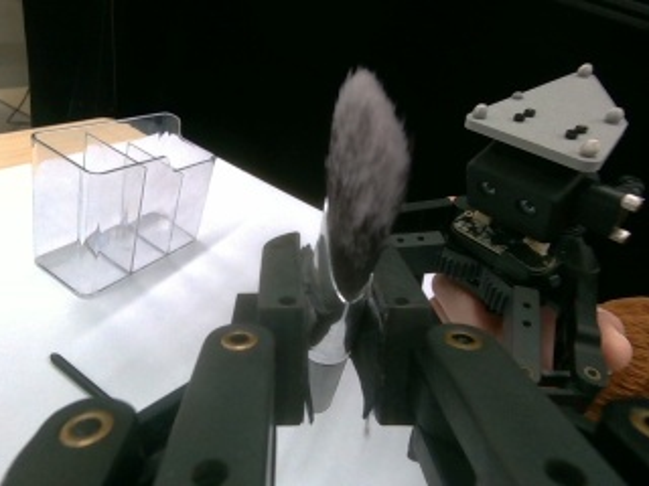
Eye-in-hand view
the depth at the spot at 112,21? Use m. 1.105 m from the camera.
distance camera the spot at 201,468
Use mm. Roughly 46 mm.
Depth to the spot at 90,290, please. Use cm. 30.0 cm from the camera.
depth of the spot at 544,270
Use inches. The spot at 544,270 sits about 7.6 in away.
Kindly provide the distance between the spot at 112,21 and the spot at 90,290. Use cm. That's roughly 108.8 cm.
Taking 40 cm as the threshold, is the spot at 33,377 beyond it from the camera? No.
